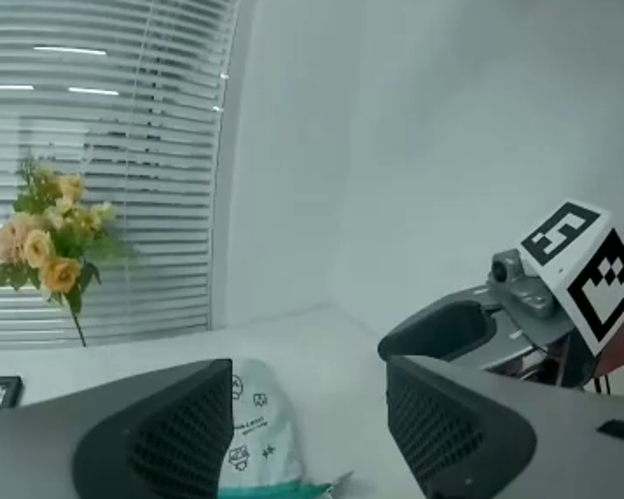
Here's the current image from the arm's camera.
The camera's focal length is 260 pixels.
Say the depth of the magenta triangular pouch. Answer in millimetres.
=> not visible
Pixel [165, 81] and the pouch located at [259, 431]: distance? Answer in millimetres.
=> 549
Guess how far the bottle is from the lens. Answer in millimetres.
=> no bottle in view
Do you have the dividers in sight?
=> no
